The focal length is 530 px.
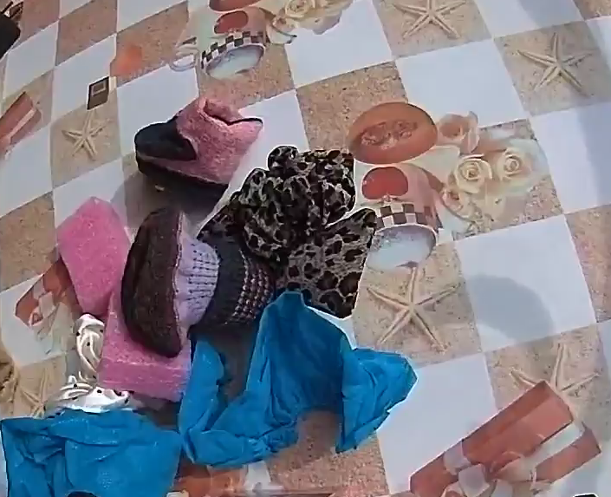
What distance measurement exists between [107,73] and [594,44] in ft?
1.161

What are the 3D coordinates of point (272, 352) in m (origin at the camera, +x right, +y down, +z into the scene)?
(-0.016, 0.051, 0.262)

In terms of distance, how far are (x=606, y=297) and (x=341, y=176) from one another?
0.159 meters

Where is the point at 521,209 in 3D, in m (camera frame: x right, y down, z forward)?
(0.120, -0.025, 0.283)

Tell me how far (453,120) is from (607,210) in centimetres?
10.4

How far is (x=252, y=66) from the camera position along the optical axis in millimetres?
355

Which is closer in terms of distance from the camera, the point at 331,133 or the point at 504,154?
the point at 504,154

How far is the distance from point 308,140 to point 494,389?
183mm

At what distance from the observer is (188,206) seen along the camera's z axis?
13.35 inches

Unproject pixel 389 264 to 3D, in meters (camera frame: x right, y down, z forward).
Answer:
(0.047, 0.009, 0.295)

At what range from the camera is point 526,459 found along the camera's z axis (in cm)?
24.8

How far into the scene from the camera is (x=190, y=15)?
0.385 meters

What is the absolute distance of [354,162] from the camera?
0.315 meters

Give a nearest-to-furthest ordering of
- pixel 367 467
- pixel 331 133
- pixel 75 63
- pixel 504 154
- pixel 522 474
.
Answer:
pixel 522 474, pixel 367 467, pixel 504 154, pixel 331 133, pixel 75 63

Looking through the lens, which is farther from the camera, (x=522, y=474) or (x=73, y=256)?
(x=73, y=256)

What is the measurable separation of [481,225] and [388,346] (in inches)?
3.36

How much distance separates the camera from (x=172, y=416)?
28.1cm

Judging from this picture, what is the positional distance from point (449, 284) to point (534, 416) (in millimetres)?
85

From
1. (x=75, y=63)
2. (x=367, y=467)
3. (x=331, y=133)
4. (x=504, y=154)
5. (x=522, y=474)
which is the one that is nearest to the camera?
(x=522, y=474)

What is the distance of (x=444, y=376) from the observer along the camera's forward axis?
272mm

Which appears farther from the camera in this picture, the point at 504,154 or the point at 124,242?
the point at 124,242

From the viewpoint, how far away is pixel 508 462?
0.822 feet

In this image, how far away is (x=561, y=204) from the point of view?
10.92 inches
